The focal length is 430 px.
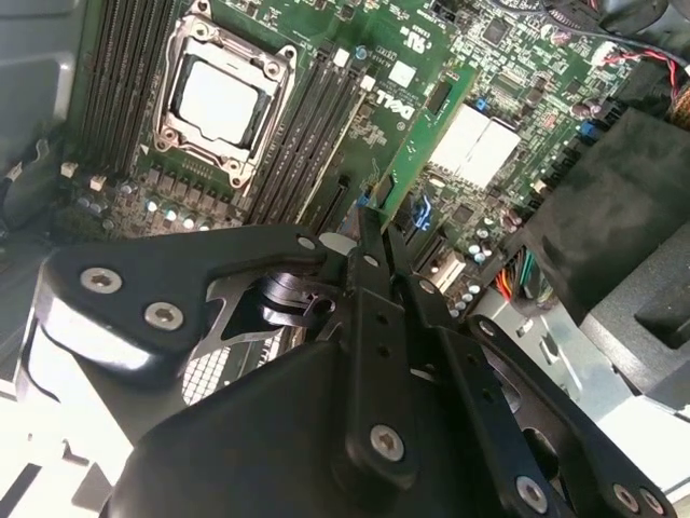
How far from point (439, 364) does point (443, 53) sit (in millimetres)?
219

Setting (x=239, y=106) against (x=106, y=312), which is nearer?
(x=106, y=312)

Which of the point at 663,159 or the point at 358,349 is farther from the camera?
the point at 663,159

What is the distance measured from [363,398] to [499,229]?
0.883 ft

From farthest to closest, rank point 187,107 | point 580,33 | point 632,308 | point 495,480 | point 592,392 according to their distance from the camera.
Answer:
1. point 187,107
2. point 580,33
3. point 592,392
4. point 632,308
5. point 495,480

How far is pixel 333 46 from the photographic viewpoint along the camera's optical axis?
251 mm

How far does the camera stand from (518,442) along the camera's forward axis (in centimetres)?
7.7

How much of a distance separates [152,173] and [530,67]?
257 millimetres

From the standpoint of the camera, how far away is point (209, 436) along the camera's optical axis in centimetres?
6.2

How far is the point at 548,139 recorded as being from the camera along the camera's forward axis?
10.94 inches

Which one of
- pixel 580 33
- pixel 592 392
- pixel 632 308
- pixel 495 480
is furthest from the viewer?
pixel 580 33

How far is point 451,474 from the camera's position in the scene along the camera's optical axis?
7.3 centimetres

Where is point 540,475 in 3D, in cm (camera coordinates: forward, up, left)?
(7.2, -3.7, -3.4)

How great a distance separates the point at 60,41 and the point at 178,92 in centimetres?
6.8

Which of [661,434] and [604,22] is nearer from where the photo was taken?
[661,434]

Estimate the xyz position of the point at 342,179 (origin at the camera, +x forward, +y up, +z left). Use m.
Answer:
(0.300, 0.053, 0.001)

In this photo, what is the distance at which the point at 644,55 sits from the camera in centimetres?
24.7

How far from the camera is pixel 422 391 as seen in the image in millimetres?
92

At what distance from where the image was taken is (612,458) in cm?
9.0

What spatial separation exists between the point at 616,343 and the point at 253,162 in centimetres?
23.7

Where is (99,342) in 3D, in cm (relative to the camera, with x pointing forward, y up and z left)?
(6.9, -1.4, 4.0)

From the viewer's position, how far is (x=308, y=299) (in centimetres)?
11.7

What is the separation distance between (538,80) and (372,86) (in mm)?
101
